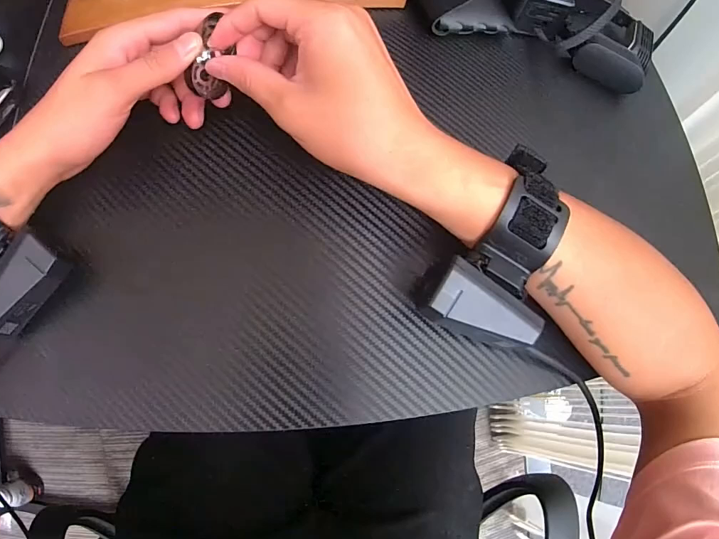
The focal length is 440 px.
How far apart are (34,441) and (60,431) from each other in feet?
0.321

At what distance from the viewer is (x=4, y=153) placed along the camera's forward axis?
0.565 ft

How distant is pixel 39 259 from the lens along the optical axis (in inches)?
7.19

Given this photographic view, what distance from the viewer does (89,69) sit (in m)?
0.178

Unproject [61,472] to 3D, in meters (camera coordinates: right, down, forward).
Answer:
(-0.676, 0.510, 0.788)

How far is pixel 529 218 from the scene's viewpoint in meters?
0.206

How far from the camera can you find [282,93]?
201 mm

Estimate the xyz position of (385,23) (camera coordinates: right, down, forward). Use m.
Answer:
(0.030, -0.193, 0.310)

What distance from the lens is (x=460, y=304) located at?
0.716ft

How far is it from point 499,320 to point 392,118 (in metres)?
0.116

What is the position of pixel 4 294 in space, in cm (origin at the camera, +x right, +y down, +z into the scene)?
(-18.7, 1.7, 17.7)

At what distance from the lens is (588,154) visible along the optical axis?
34.0cm

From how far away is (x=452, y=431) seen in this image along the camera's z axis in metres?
0.471

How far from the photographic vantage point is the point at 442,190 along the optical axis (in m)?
0.214
